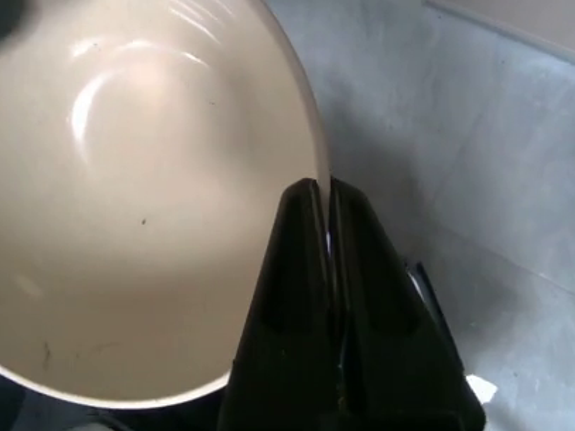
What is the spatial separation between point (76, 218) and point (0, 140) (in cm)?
3.9

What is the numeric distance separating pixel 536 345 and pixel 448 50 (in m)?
0.429

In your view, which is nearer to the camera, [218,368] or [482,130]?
[218,368]

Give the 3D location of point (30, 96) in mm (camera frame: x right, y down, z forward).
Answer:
(-94, -44, 169)

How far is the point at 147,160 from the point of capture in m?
0.180

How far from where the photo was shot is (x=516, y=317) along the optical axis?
2.120 feet

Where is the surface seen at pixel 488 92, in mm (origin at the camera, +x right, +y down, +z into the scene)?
(278, -170, 634)

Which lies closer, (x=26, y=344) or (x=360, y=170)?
(x=26, y=344)

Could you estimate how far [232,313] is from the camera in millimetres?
159

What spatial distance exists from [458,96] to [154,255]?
0.576 metres

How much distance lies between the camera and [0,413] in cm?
38.3

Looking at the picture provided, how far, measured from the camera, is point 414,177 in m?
0.669

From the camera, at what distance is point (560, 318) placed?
2.069 ft

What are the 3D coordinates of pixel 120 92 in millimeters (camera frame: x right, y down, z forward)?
(-62, -46, 171)

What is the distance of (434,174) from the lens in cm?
66.1

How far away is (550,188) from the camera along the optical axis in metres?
0.623

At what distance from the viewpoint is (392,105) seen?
669mm

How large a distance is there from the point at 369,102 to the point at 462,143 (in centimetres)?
14.5

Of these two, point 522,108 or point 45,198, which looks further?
point 522,108

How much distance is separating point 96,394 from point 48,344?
26 millimetres

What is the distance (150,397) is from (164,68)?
0.366 feet
